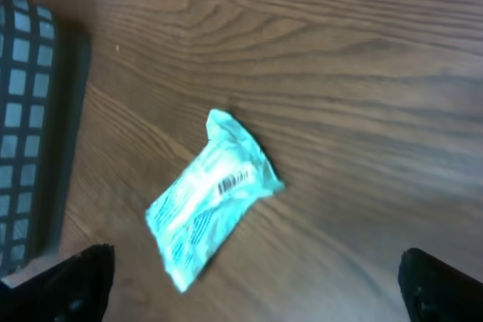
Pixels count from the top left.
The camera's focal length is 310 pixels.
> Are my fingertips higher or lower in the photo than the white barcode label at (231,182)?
Lower.
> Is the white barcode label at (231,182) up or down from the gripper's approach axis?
down
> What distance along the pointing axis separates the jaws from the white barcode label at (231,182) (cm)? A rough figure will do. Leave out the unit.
10
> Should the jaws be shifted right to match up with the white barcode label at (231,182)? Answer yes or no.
No.
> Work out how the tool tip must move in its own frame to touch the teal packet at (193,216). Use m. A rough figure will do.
0.05 left, 0.07 down, 0.11 forward
